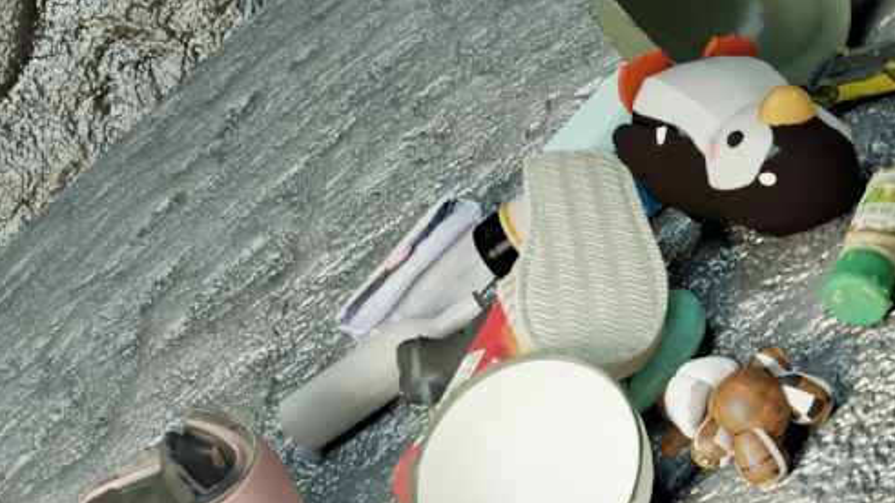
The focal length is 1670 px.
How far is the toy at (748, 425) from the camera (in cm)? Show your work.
Edge pixels: (659, 404), (837, 404)
Actual size ≈ 10.7 cm
Apparent size = 837 − 659 = 178 px
Distance from the camera = focal length × actual size / apparent size = 1670 × 10.7 / 178 = 100.4 cm
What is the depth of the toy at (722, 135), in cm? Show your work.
Edge pixels: (613, 145), (855, 145)
Actual size ≈ 17.0 cm
Apparent size = 855 − 613 = 242 px
Distance from the camera = focal length × actual size / apparent size = 1670 × 17.0 / 242 = 117.3 cm
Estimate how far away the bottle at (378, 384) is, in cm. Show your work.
Edge pixels: (286, 435), (478, 300)
Actual size ≈ 19.5 cm
Apparent size = √((478 − 286)² + (435 − 300)²) = 235 px
Distance from the camera = focal length × actual size / apparent size = 1670 × 19.5 / 235 = 138.6 cm
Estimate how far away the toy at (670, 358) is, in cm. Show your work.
Edge pixels: (696, 295), (640, 411)
Actual size ≈ 8.8 cm
Apparent size = √((696 − 640)² + (411 − 295)²) = 129 px
Distance from the camera = focal length × actual size / apparent size = 1670 × 8.8 / 129 = 113.9 cm
